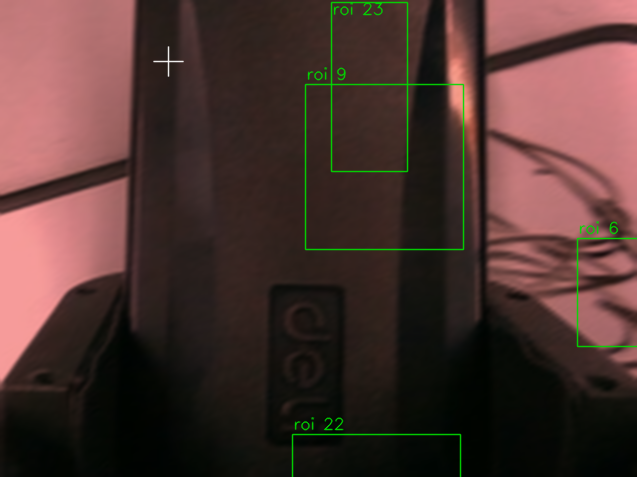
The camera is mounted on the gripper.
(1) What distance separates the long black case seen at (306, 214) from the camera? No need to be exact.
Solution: I'd estimate 8 centimeters.
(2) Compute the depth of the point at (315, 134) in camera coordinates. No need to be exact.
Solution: Maybe 8 centimeters.
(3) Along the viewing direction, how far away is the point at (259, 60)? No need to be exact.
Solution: Approximately 8 centimeters.
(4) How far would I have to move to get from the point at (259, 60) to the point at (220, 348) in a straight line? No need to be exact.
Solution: They're about 4 centimeters apart.
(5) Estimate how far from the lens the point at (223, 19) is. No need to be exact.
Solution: The depth is 8 centimeters.
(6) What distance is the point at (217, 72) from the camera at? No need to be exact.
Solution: The depth is 8 centimeters.
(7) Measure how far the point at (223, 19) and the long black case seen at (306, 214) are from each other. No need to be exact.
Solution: They're about 3 centimeters apart.
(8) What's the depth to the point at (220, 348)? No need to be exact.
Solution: 8 centimeters.
